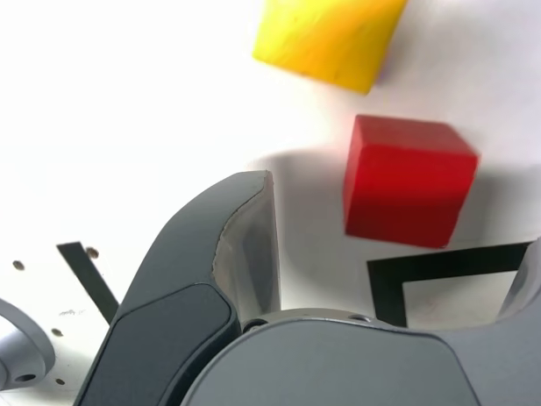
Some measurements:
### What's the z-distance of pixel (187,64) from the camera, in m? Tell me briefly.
Pixel (187,64) sits about 0.154 metres away.

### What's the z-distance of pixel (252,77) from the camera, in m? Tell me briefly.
Pixel (252,77) sits about 0.153 metres away.

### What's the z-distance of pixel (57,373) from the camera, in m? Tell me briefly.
Pixel (57,373) sits about 0.295 metres away.

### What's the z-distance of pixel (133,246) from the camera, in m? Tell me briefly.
Pixel (133,246) sits about 0.211 metres away.

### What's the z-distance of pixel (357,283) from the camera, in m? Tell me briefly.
Pixel (357,283) sits about 0.198 metres away.

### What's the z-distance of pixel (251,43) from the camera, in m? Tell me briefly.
Pixel (251,43) sits about 0.146 metres away.

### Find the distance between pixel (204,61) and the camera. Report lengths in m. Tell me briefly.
Roughly 0.152 metres.

